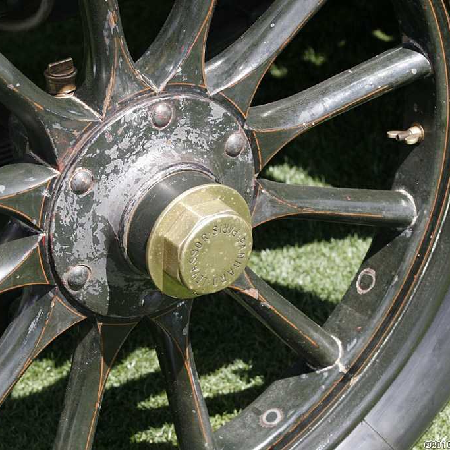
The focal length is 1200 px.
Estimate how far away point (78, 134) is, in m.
0.872
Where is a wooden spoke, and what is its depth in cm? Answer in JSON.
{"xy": [332, 97], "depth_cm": 102.4}
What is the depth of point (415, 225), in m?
1.100
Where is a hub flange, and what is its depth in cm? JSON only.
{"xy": [124, 188], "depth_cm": 89.2}
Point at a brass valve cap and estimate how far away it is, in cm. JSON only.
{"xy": [199, 242], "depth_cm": 86.9}
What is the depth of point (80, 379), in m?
0.982
